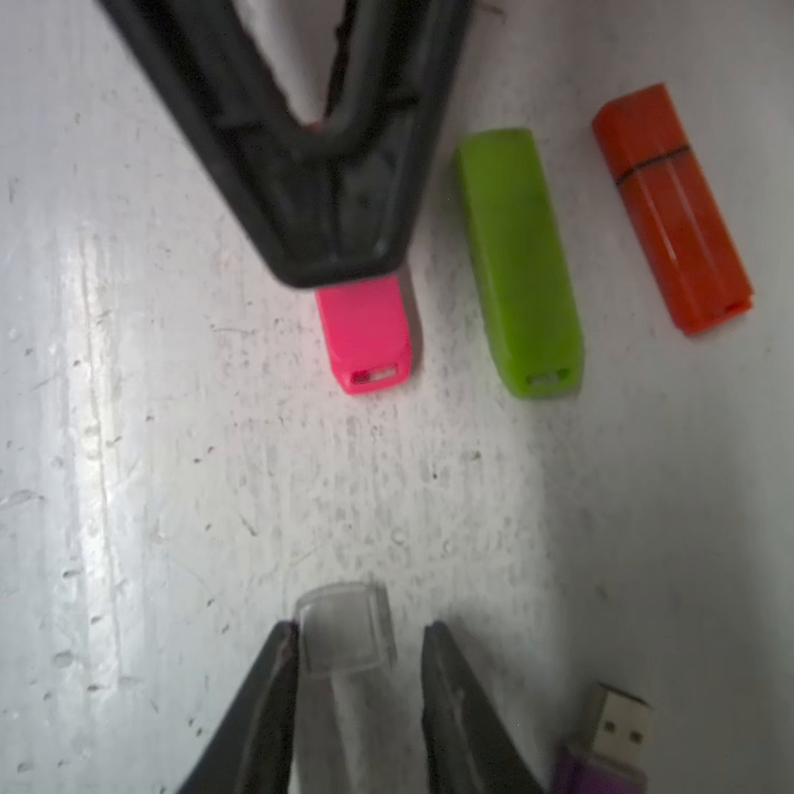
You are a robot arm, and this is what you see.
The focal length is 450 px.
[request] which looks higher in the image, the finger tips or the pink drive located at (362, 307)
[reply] The pink drive located at (362, 307)
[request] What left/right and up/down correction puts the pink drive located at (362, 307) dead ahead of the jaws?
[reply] Left 0.0 cm / up 6.0 cm
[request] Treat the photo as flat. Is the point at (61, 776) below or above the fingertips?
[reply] Below
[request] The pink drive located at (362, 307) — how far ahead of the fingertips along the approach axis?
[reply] 3.1 cm
